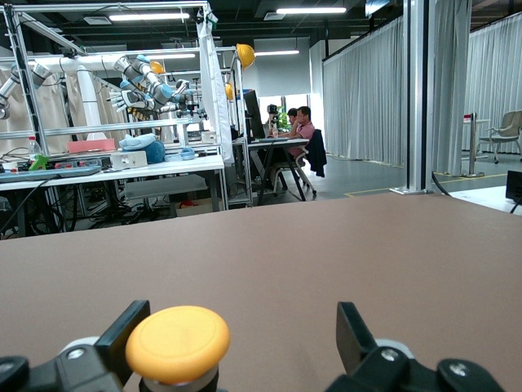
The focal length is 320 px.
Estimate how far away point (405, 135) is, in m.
0.632
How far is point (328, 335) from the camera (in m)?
0.233
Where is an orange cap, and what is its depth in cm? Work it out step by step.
Pixel: (178, 344)
Edges: (125, 350), (229, 339)
Size in pixels = sqrt((229 - 125)^2 + (350 - 339)^2) = 105 px
Actual size ≈ 3.6 cm
Depth = focal length * actual size / size in pixels = 320 * 3.6 / 105 = 11.0 cm
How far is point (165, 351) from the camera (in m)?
0.107
